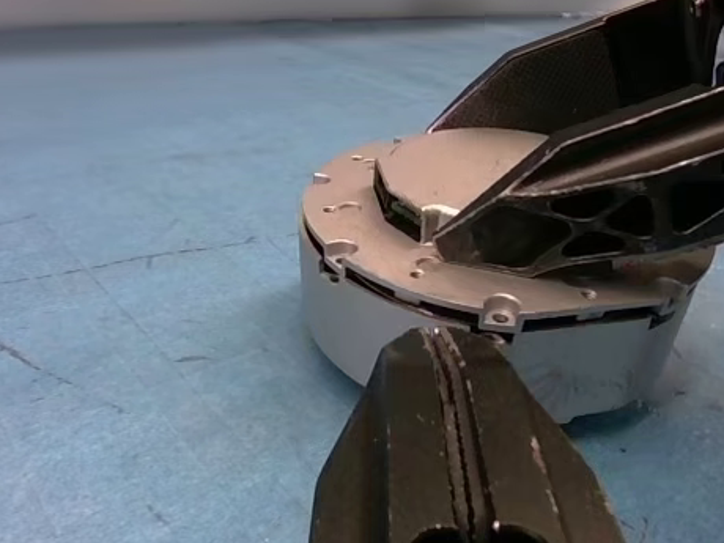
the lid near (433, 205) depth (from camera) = 5.0 in
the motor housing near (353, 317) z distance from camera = 5.0 in
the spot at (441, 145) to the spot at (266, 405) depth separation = 0.8 in
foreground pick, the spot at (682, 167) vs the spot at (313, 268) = the spot at (682, 167)
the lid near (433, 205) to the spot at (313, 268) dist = 1.1 in
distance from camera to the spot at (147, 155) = 10.8 in
